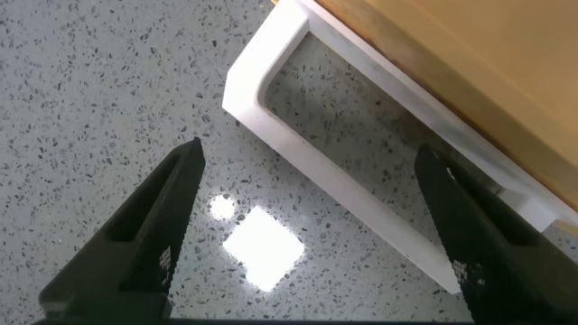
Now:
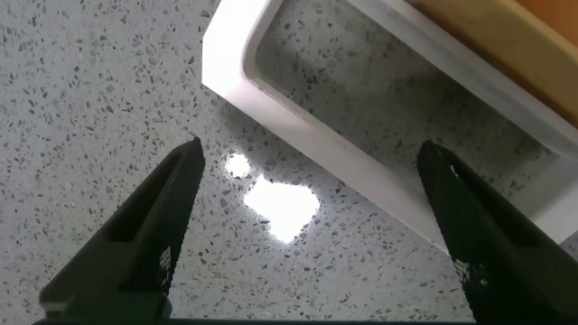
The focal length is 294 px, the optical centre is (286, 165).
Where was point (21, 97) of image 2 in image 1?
[33, 144]
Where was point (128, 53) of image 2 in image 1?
[133, 118]
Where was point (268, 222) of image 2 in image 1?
[235, 270]
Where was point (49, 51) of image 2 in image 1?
[66, 110]
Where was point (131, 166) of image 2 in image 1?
hidden
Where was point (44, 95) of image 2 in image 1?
[54, 144]
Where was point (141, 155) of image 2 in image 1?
hidden
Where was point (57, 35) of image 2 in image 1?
[76, 99]
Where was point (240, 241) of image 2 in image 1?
[208, 286]
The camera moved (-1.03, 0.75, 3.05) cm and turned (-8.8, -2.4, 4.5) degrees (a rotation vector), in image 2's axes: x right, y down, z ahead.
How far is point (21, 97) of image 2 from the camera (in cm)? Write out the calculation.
Same point in image 1: (33, 144)
Lens distortion: small
Corrected for the turn = (33, 144) rotated by (8.8, 2.4, -4.5) degrees = (47, 119)
Shift in x = 47 - 21 = 26 px
Pixels from centre = 47 - 286 = -239 px
Depth = (focal length * move right - pixels from centre * move ahead) / shift = (294 * (-1.03) - (-239) * 3.05) / 26 = (-302.82 - (-728.95)) / 26 = 426.13 / 26 = 16.4 cm
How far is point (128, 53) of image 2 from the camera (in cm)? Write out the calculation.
Same point in image 1: (133, 118)
Lens distortion: small
Corrected for the turn = (133, 118) rotated by (8.8, 2.4, -4.5) degrees = (138, 84)
Shift in y = 84 - 53 = 31 px
Pixels from centre = 84 - 165 = -81 px
Depth = (focal length * move down - pixels from centre * move ahead) / shift = (294 * 0.75 - (-81) * 3.05) / 31 = (220.5 - (-247.05)) / 31 = 467.55 / 31 = 15.1 cm
